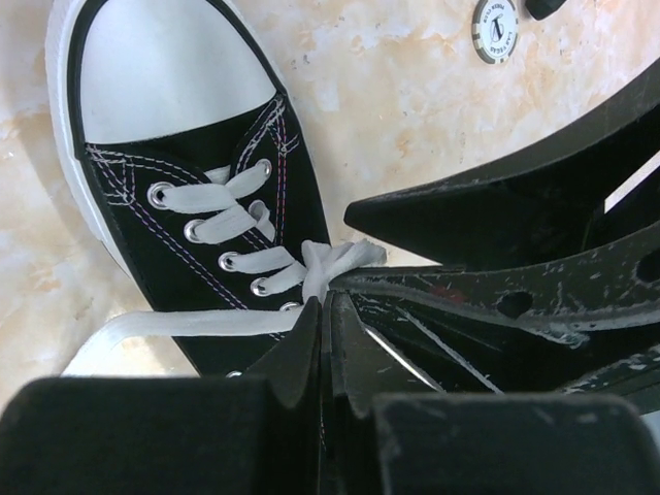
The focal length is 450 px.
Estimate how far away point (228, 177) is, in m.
0.160
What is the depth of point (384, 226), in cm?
18.3
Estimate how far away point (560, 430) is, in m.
0.031
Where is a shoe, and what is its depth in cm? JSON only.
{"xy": [185, 157], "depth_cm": 14.8}
